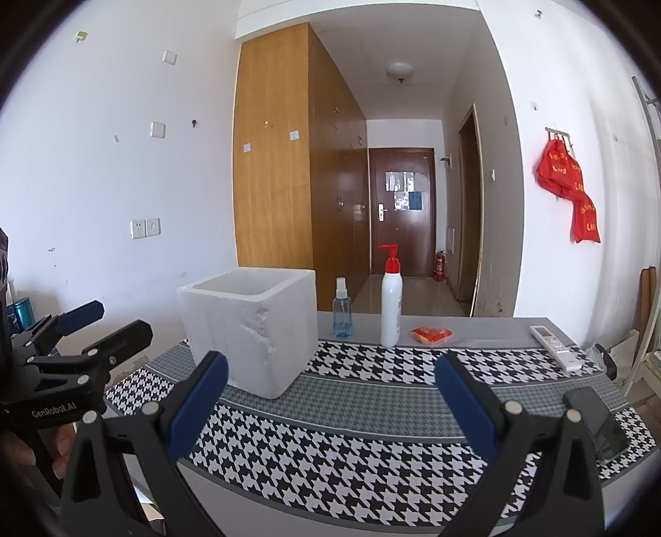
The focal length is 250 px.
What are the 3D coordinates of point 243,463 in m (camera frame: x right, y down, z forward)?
(-0.100, 0.210, 0.224)

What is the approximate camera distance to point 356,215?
2867 millimetres

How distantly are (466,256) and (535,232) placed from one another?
156.5 centimetres

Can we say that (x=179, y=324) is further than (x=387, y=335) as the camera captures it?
Yes

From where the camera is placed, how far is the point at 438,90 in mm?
2168

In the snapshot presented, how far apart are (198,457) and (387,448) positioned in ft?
0.749

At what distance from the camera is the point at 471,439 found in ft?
0.218

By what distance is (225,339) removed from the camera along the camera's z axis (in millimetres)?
335

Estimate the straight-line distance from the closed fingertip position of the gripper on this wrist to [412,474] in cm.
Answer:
20.6

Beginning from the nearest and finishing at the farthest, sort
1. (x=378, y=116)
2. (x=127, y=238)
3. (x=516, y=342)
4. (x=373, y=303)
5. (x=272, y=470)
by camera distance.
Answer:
1. (x=272, y=470)
2. (x=516, y=342)
3. (x=127, y=238)
4. (x=373, y=303)
5. (x=378, y=116)

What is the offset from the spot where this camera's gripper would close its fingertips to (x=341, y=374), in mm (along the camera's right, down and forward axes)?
(17, 121, 275)

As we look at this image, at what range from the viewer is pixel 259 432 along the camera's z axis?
276mm

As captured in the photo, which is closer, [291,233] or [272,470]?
[272,470]

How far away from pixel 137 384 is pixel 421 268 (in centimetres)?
391.8

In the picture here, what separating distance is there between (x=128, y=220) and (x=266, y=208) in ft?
2.962

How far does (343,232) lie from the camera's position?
228.7 cm

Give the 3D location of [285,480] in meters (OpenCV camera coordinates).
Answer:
(-0.049, 0.213, 0.205)

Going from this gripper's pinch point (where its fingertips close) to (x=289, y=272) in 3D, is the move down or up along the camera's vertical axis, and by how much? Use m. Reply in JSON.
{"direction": "up", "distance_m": 0.051}

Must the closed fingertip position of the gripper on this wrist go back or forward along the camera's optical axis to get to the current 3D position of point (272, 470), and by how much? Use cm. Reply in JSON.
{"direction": "forward", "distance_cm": 8.9}

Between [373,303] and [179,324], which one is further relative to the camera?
[373,303]

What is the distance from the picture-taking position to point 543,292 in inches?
43.33

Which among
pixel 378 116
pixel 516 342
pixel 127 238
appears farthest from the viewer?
pixel 378 116

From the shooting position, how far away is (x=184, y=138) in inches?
43.42

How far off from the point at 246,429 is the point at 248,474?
0.075 metres

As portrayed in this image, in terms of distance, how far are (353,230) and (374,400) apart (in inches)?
98.85

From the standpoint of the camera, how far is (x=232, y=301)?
31.0 centimetres

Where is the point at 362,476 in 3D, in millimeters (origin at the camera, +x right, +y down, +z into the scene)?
(34, 208, 210)
